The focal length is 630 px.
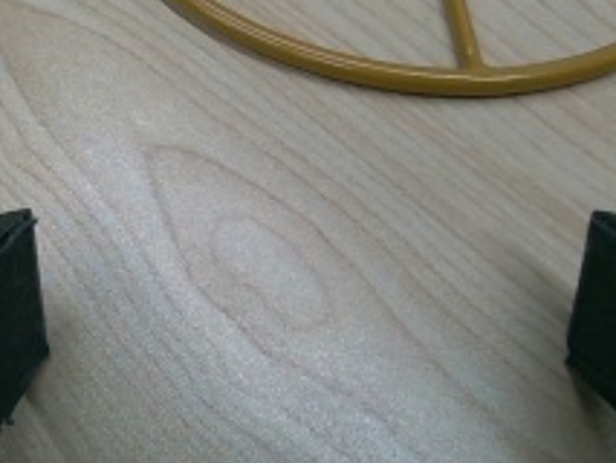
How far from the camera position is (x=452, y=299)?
0.106 meters

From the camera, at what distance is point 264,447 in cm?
9.3

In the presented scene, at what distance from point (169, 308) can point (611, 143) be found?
0.087m

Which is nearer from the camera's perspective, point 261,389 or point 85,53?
point 261,389

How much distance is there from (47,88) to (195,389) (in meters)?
0.066

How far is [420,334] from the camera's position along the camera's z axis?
103mm

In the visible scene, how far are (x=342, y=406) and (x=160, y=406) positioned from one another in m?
0.027

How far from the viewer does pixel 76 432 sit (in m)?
0.092

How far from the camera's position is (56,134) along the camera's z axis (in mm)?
114

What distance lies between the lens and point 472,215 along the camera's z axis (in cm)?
11.3

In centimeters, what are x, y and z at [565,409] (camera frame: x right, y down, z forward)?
(3.8, 2.7, 10.0)

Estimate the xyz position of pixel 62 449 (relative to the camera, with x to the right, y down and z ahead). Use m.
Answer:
(-0.036, 0.032, 0.091)

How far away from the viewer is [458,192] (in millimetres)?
115

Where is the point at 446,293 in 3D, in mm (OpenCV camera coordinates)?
(22, 10, 106)

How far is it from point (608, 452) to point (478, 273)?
32 millimetres

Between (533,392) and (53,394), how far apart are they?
0.073 m

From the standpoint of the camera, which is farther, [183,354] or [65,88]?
[65,88]

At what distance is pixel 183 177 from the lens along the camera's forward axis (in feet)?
0.368

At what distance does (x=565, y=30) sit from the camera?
134 mm

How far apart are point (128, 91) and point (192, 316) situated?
0.048 m

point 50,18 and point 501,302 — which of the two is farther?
point 50,18
